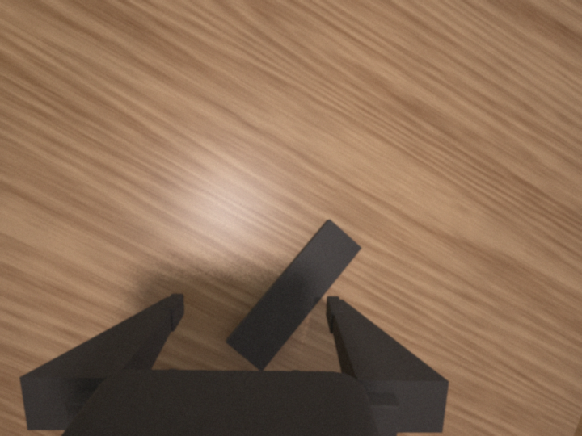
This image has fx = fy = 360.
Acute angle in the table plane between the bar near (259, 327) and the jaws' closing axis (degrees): 50
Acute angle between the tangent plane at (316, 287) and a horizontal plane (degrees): 0
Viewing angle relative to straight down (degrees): 11
